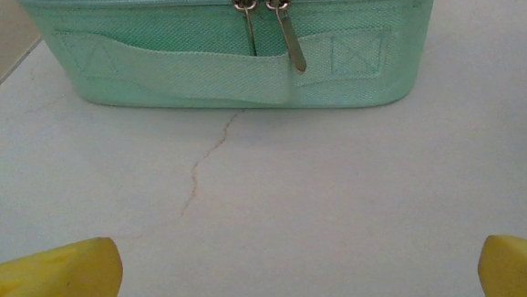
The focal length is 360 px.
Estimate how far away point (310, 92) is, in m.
0.217
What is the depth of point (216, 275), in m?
0.166
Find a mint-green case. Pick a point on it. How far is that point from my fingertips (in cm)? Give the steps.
Where the fingertips would meet: pixel (298, 255), depth ≈ 9.4 cm
Mint-green case: pixel (229, 4), depth ≈ 17.6 cm
Forward = object depth - fingertip depth = 17.6 - 9.4 = 8.2 cm
Right of the fingertips ≈ -3.3 cm
Down from the fingertips ≈ -9.3 cm
Distance = √(forward² + right² + down²) = √(8.2² + (-3.3)² + (-9.3)²) = 12.8 cm
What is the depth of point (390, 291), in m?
0.154
